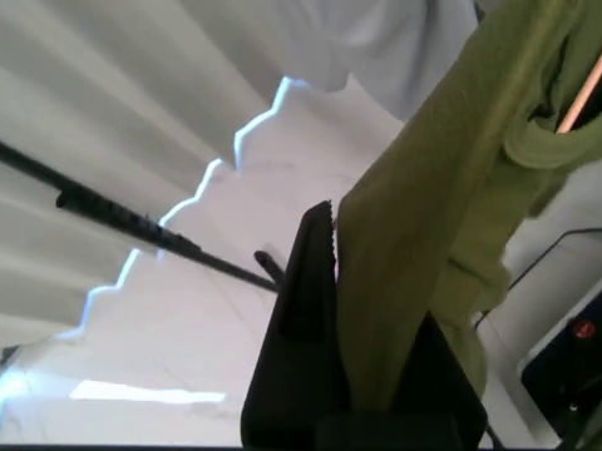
Q: Can you tell how much farther the camera is from the spot at (112, 396) than from the spot at (88, 139)?
A: Roughly 184 millimeters farther from the camera.
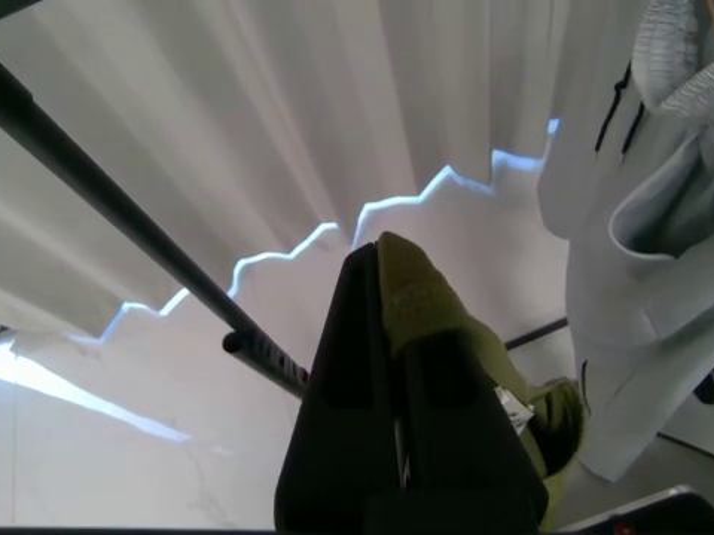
Q: Can you tell how much farther the camera is from the spot at (353, 100) than from the spot at (137, 222)?
A: Roughly 743 millimeters farther from the camera.
